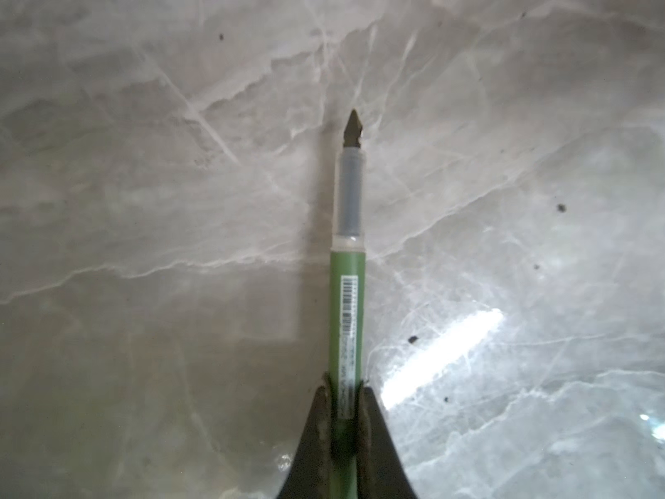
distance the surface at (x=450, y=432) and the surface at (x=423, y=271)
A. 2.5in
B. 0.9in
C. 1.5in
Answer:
A. 2.5in
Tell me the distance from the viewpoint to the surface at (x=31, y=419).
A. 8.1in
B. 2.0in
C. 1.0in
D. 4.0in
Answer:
D. 4.0in
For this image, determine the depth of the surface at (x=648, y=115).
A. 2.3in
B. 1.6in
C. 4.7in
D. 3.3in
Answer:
C. 4.7in
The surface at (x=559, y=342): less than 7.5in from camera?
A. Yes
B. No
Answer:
A. Yes
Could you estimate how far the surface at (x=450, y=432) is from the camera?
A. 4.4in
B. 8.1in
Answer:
A. 4.4in
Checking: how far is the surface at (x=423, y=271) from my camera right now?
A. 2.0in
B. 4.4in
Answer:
B. 4.4in
